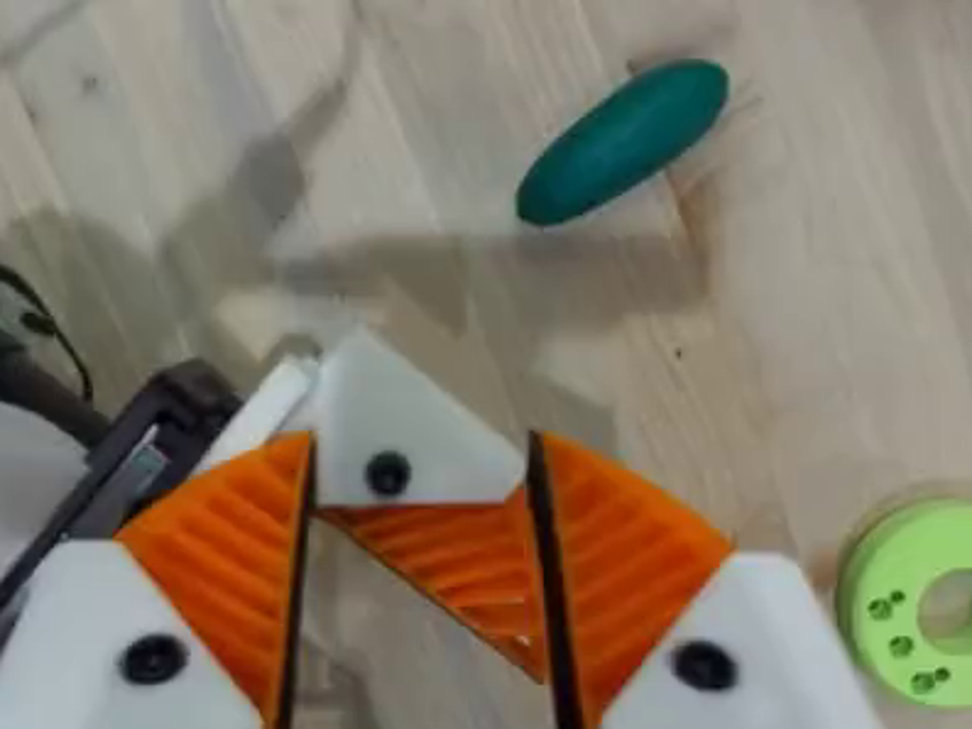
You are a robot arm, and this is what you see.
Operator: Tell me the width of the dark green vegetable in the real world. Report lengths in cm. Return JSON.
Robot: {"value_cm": 3.2}
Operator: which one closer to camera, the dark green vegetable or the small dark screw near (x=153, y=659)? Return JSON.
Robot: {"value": "small dark screw"}
